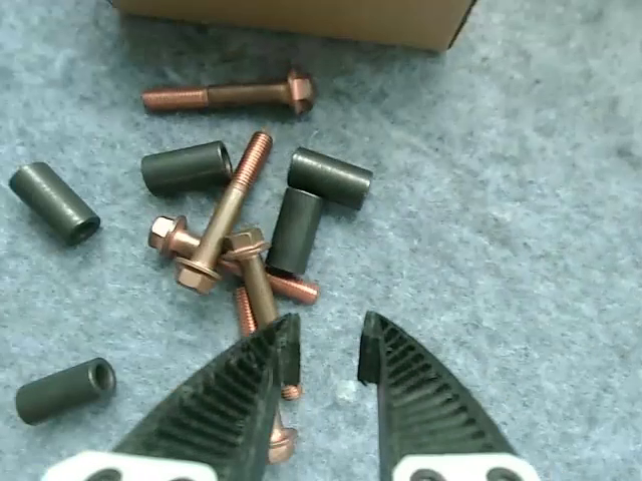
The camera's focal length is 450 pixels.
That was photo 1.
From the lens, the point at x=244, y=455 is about 0.080 m away.
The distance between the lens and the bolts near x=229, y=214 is 0.188 m.
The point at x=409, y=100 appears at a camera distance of 0.206 m.
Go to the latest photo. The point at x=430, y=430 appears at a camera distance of 0.084 m.
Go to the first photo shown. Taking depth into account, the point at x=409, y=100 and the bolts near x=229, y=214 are 0.096 m apart.
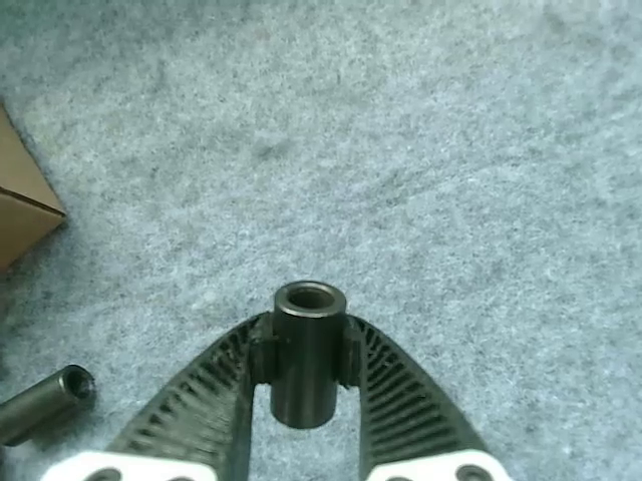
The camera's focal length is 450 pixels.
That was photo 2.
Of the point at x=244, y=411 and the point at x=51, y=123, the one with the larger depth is the point at x=51, y=123.
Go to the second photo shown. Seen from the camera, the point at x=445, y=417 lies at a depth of 0.087 m.
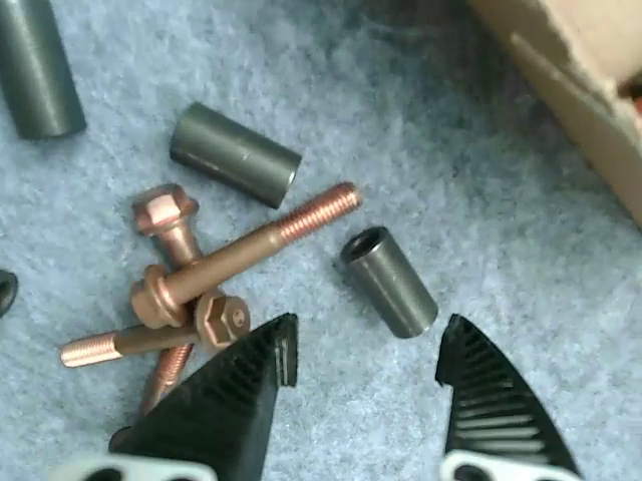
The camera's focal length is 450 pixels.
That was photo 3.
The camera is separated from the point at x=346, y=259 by 0.142 m.
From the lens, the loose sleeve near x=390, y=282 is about 0.139 m away.
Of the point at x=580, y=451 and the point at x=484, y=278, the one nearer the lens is the point at x=484, y=278.
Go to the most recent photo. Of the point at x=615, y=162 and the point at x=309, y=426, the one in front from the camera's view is the point at x=615, y=162.
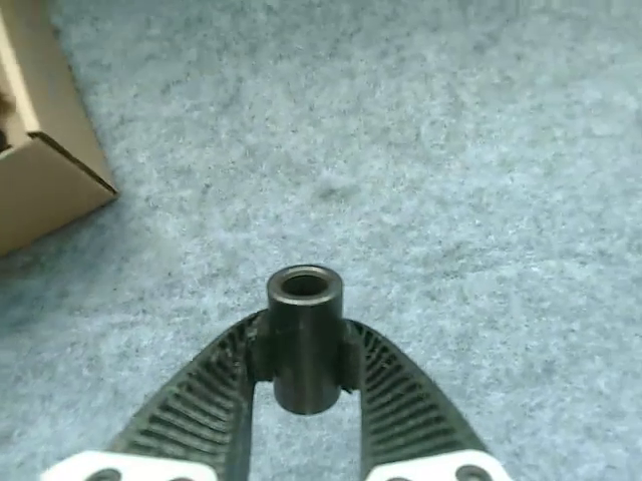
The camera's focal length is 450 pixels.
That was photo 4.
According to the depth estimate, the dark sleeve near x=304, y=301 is 0.098 m from the camera.
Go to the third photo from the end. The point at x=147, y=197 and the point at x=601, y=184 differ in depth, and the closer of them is the point at x=601, y=184.
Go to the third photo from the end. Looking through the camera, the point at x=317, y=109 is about 0.193 m away.
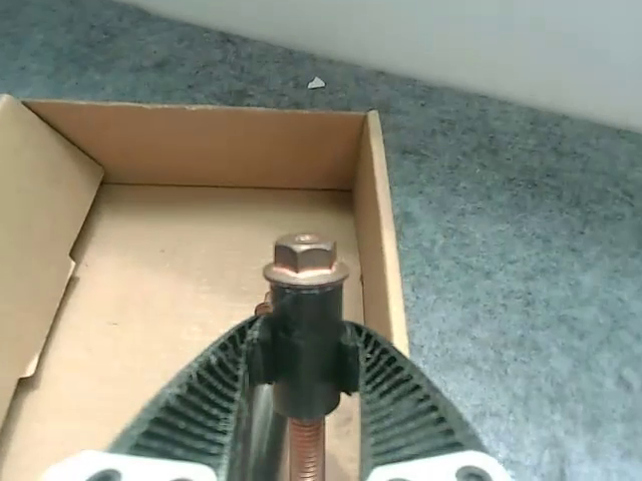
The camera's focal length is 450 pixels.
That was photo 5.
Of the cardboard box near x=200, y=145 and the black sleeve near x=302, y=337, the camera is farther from the cardboard box.
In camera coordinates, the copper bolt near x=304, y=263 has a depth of 0.102 m.
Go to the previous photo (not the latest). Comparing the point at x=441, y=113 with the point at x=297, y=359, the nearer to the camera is the point at x=297, y=359.
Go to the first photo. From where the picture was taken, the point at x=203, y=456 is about 0.077 m away.
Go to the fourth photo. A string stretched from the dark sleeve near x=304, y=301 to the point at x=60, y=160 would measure 0.112 m.
